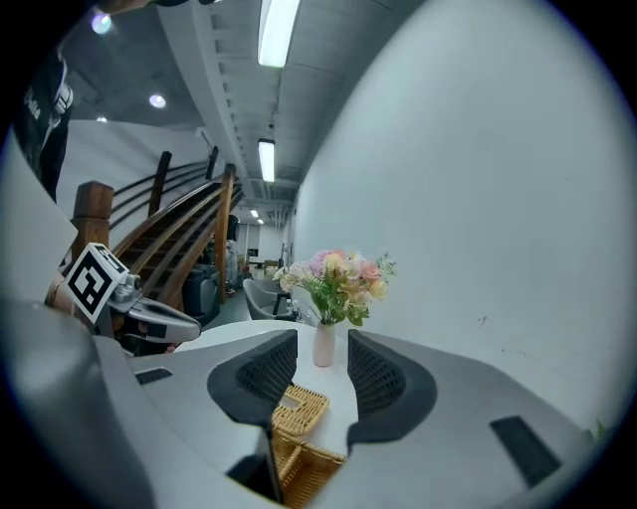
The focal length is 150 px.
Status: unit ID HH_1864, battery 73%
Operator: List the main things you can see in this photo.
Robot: Flowers, vase, wicker basket, table, gripper, staircase, chairs, ceiling lights, marker cube
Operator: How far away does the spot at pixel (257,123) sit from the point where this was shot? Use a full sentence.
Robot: The spot at pixel (257,123) appears at a camera distance of 157 centimetres.
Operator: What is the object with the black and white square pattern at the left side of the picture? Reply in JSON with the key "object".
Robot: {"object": "cube with a marker pattern"}
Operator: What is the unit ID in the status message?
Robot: HH_1864
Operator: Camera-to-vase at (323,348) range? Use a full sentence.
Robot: Measured from the camera, the vase at (323,348) is 35 centimetres away.
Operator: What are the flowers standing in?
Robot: A pink vase
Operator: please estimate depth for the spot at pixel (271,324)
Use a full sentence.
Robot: The spot at pixel (271,324) lies at roughly 55 centimetres from the camera.
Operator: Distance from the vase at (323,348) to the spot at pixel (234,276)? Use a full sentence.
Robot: distance from the spot at pixel (234,276) to the vase at (323,348) is roughly 320 centimetres
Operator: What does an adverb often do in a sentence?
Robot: An adverb often describes a verb, telling how, when or where something happens.
